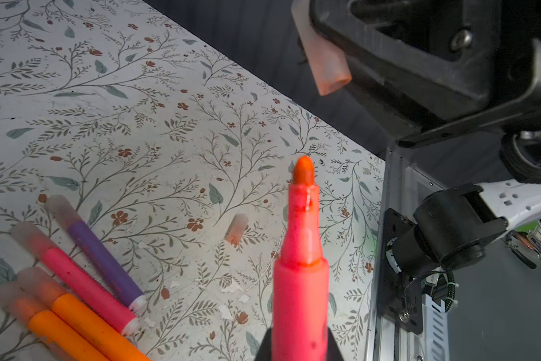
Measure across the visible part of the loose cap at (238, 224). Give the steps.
Physical size ≈ 4.1 cm
Edge pixels: (229, 243), (244, 213)
Apparent size = √((244 − 229)² + (243 − 213)²) = 34 px
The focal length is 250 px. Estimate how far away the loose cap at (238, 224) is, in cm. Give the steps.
Distance from the camera = focal length × physical size / apparent size = 250 × 4.1 / 34 = 30.1 cm
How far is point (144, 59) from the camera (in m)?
0.419
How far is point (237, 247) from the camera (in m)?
0.299
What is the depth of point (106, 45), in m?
0.398
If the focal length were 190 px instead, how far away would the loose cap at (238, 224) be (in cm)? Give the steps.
Distance from the camera = focal length × physical size / apparent size = 190 × 4.1 / 34 = 22.9 cm
